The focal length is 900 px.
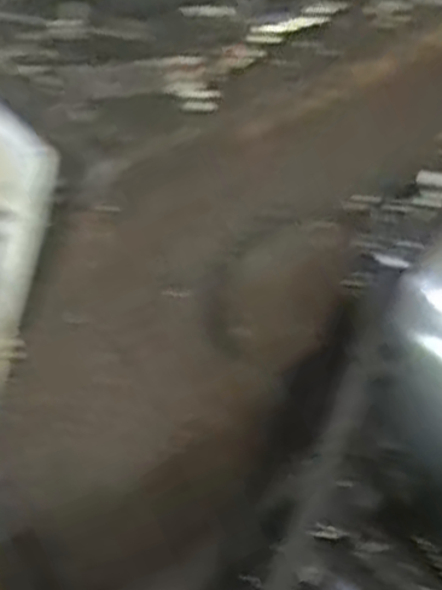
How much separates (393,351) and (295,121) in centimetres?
13.5

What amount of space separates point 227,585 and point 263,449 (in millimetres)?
132

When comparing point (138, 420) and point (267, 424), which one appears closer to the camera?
point (138, 420)

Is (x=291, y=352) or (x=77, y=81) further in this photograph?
(x=291, y=352)

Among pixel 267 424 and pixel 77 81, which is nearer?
pixel 77 81

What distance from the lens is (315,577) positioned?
0.598 meters

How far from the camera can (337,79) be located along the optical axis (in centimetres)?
48.4

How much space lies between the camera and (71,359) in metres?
0.464

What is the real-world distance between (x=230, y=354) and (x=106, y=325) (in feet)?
0.282

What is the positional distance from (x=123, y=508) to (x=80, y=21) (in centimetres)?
28.2

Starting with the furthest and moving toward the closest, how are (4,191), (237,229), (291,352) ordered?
(291,352) > (237,229) > (4,191)

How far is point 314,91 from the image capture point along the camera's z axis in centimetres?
47.5

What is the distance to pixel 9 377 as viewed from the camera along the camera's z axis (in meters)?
0.448

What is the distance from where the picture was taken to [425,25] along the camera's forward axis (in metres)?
0.503

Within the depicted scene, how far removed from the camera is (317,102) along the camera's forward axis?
480 millimetres

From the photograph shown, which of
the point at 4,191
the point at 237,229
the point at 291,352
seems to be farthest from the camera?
the point at 291,352

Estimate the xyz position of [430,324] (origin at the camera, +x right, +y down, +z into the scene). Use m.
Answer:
(0.116, 0.016, 0.491)

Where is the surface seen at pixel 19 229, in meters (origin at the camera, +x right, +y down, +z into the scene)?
(-0.090, -0.028, 0.433)

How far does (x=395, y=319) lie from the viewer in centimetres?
50.0

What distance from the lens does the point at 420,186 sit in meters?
0.515

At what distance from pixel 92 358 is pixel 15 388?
42mm

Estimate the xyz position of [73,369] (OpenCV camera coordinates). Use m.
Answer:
(-0.074, 0.038, 0.463)

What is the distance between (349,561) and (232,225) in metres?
0.257
